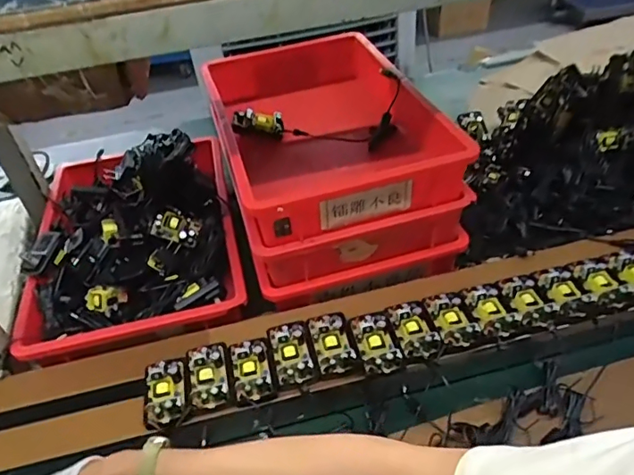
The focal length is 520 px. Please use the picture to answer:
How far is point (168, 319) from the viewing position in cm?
65.0

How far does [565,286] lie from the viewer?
61.9 cm

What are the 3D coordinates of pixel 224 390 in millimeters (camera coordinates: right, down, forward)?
(-101, 168, 573)

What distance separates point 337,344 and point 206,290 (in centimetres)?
19.6

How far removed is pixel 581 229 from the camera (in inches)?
29.34

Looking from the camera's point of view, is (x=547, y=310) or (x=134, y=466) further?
(x=547, y=310)

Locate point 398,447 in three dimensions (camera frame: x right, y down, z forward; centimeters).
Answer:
(6.2, 16.1, 40.0)

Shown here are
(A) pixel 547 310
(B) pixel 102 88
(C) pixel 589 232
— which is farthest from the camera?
(C) pixel 589 232

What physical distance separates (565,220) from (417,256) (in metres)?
0.242

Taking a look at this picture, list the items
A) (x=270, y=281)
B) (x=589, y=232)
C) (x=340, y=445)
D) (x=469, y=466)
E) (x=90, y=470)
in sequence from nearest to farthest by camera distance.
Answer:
1. (x=469, y=466)
2. (x=340, y=445)
3. (x=90, y=470)
4. (x=270, y=281)
5. (x=589, y=232)

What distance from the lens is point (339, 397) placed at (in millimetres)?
627

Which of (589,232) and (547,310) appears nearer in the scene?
(547,310)

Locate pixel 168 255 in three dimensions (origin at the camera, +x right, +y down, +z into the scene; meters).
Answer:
(-0.206, 0.025, 0.725)

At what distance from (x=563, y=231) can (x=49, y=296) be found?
2.361 feet

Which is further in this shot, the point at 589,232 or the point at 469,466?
the point at 589,232

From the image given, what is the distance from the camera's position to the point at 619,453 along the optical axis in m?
0.293

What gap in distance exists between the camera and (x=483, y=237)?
2.525 feet

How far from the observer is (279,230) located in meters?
0.616

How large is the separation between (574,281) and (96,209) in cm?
67.1

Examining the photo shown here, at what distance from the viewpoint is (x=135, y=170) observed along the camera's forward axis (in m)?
0.827

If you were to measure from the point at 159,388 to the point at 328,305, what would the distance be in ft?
0.761

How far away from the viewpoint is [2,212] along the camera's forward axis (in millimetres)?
941

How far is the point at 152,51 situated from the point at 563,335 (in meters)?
0.558
